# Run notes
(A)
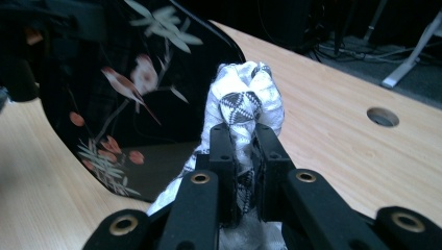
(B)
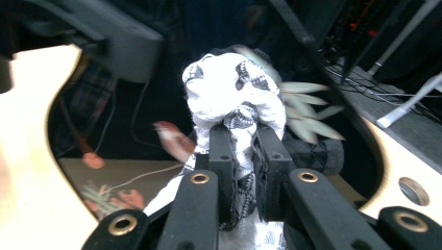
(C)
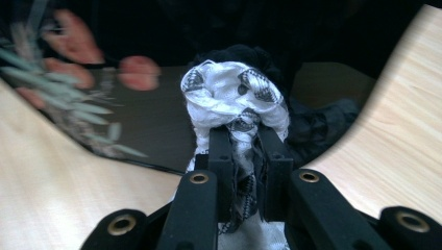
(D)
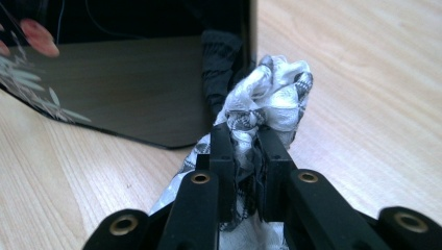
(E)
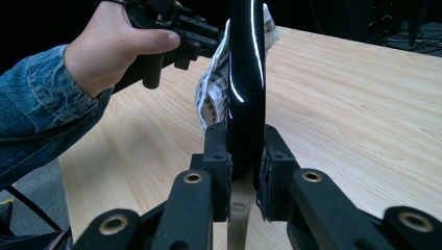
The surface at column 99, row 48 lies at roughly 9 in from the camera.
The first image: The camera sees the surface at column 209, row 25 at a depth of 6 in.
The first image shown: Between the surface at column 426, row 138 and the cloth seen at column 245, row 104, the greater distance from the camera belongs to the surface at column 426, row 138.
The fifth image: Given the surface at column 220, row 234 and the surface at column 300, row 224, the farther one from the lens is the surface at column 220, row 234.
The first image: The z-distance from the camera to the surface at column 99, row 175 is 10 in.
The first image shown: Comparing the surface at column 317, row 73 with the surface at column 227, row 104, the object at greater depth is the surface at column 317, row 73.
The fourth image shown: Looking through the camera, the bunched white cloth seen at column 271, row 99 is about 4 in away.
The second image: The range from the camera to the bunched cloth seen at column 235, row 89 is 4 in.
